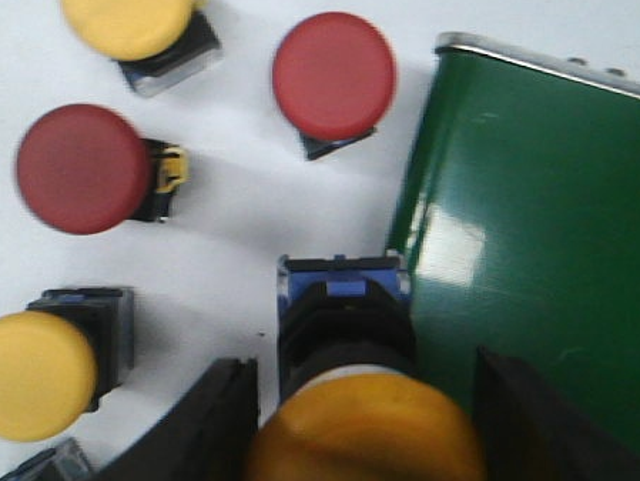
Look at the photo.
Q: Give the depth of point [241, 63] relative to the camera. No need to be exact.
A: 283 mm or so.
Q: From this vantage point, how far off is point [195, 139]? No need to be exact.
A: The depth is 284 mm.
Q: Which of point [194, 57] and point [478, 466] is the camera farther from?
A: It's point [194, 57].
Q: Point [197, 150] is how far from the camera? No need to be exact.
A: 284 mm or so.
Q: Are the camera and point [148, 269] more than 700 mm apart? Write 1 for yes and 0 for no.
A: 0
Q: Point [195, 139] is how far from point [194, 57]? No need to be exact.
A: Straight line: 36 mm.
